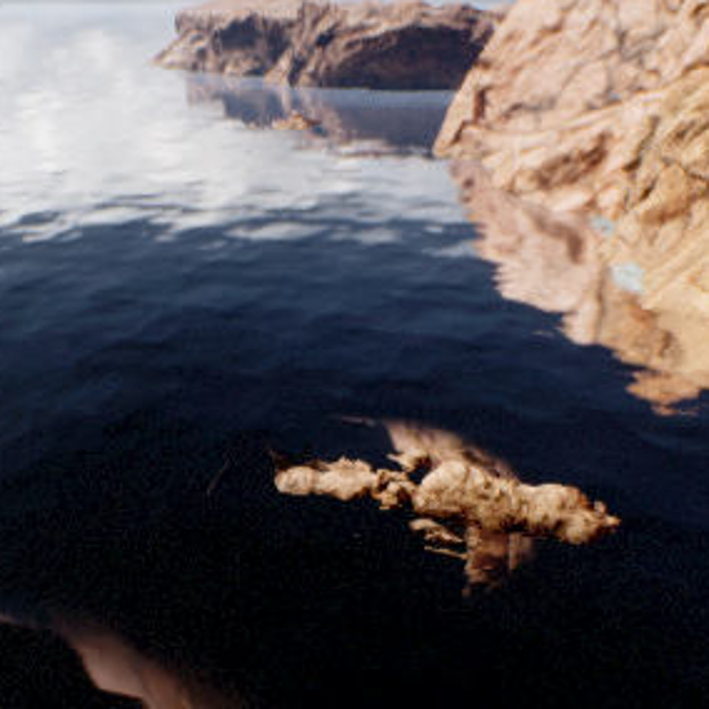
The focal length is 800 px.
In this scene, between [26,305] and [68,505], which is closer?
[68,505]

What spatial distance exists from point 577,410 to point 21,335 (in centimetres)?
4136

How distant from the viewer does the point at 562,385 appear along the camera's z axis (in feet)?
190

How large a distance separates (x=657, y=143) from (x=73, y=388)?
59179 millimetres

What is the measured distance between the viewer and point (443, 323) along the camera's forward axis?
6722 centimetres

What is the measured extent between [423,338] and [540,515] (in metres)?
25.0

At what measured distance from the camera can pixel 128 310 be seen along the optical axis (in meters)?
66.9

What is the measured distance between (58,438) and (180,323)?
19372 millimetres

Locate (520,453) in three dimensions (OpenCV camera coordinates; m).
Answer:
(9.69, 6.09, 49.20)

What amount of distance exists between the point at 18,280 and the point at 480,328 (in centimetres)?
4108

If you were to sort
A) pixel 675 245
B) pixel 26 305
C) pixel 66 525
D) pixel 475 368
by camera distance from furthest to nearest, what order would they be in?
pixel 675 245 > pixel 26 305 > pixel 475 368 > pixel 66 525

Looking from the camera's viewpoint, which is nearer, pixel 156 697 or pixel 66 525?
pixel 156 697

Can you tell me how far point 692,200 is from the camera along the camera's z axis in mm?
79075

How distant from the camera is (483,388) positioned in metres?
56.9

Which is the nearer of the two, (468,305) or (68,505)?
(68,505)

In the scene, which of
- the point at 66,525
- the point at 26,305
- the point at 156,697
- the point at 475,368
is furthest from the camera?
the point at 26,305

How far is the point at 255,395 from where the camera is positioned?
178 feet

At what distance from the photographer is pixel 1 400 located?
51424 millimetres

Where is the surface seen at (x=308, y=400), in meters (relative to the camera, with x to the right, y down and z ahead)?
(-3.22, 3.20, 53.86)

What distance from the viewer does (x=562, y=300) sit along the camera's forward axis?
72953mm

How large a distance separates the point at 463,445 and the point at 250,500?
14093mm

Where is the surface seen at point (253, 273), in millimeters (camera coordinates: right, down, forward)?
(-9683, -7231, 76412)

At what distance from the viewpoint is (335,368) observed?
2308 inches
